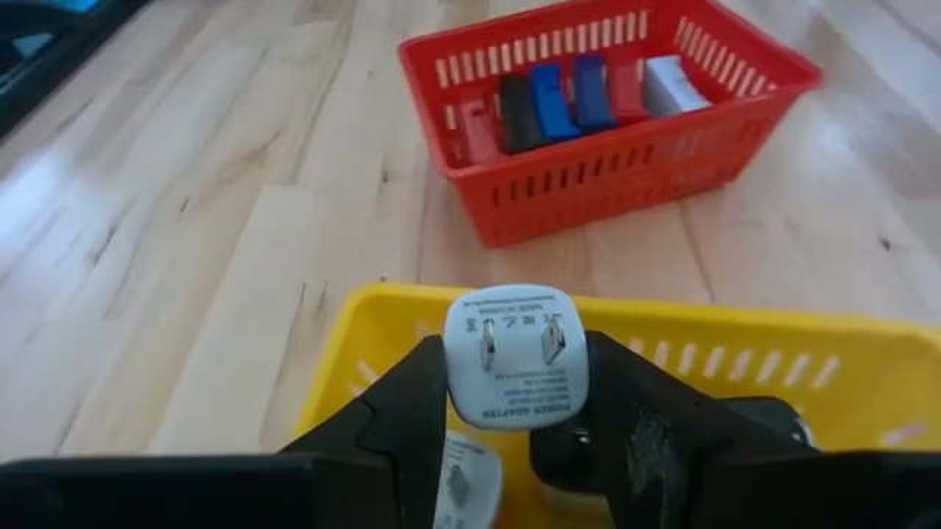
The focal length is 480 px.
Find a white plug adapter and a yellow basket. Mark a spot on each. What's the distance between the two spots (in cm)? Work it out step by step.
White plug adapter: pixel (515, 331), depth ≈ 10.1 cm
Yellow basket: pixel (850, 368), depth ≈ 11.7 cm
Offset in the image plane ≈ 8.5 cm
Depth offset = 11.7 - 10.1 = 1.6 cm
Distance = √(offset in the image plane² + depth offset²) = √(8.5² + 1.6²) = 8.6 cm
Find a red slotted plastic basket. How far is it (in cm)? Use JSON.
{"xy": [566, 184], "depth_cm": 19.0}
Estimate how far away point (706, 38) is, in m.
0.228
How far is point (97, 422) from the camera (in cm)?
18.8
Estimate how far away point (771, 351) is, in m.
0.122
